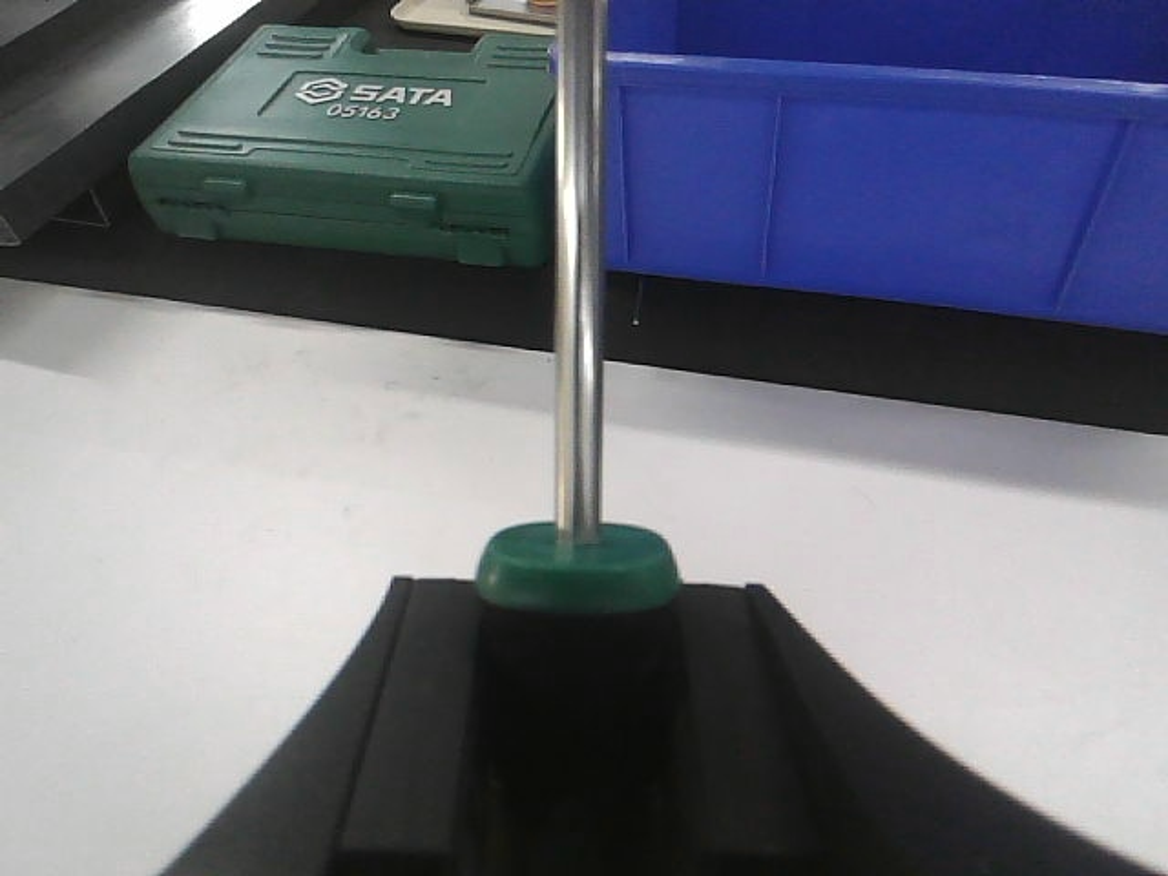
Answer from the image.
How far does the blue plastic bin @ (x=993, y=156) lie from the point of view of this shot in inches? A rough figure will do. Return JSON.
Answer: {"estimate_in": 21}
